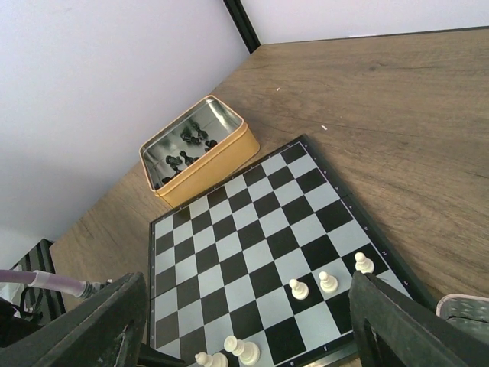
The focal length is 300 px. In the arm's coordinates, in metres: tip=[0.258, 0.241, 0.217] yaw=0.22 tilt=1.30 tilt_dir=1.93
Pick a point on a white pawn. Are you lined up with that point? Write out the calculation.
White pawn: pixel (362, 264)
Going straight down, the gripper lands: below the picture
Gap right in the picture ~ 0.029 m
Gap up in the picture ~ 0.098 m
Picture right, in the arm's axes = (cos(yaw), sin(yaw)) = (cos(0.22), sin(0.22)) = (0.976, 0.218)
Picture up, in the arm's axes = (-sin(yaw), cos(yaw)) = (-0.218, 0.976)
Move = gap right * picture right + gap up * picture up = 0.029 * (0.976, 0.218) + 0.098 * (-0.218, 0.976) = (0.007, 0.102) m
New position = tip + move = (0.258, 0.241) + (0.007, 0.102) = (0.265, 0.343) m
Distance to move = sqrt(0.007**2 + 0.102**2) = 0.102 m
Lined up (within 0.02 m)? 0.102 >= 0.02, so no
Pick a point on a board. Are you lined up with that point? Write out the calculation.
Board: pixel (284, 221)
Going straight down, the gripper lands: below the picture
Gap right in the picture ~ -0.041 m
Gap up in the picture ~ 0.180 m
Picture right, in the arm's axes = (cos(yaw), sin(yaw)) = (cos(0.22), sin(0.22)) = (0.976, 0.218)
Picture up, in the arm's axes = (-sin(yaw), cos(yaw)) = (-0.218, 0.976)
Move = gap right * picture right + gap up * picture up = -0.041 * (0.976, 0.218) + 0.180 * (-0.218, 0.976) = (-0.079, 0.167) m
New position = tip + move = (0.258, 0.241) + (-0.079, 0.167) = (0.179, 0.408) m
Distance to move = sqrt((-0.079)**2 + 0.167**2) = 0.185 m
Lined up (within 0.02 m)? 0.185 >= 0.02, so no
